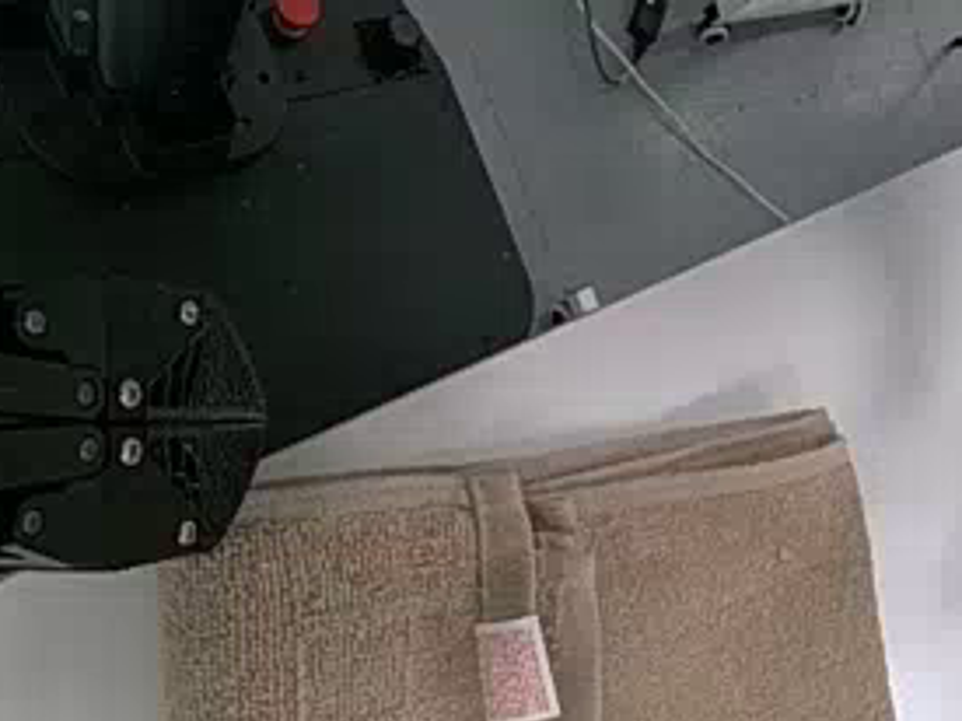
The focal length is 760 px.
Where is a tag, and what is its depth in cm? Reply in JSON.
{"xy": [508, 638], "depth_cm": 21.7}
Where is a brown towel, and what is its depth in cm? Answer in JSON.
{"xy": [673, 540], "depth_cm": 27.6}
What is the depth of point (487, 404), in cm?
26.8
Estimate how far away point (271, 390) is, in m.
0.689
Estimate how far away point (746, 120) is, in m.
1.499
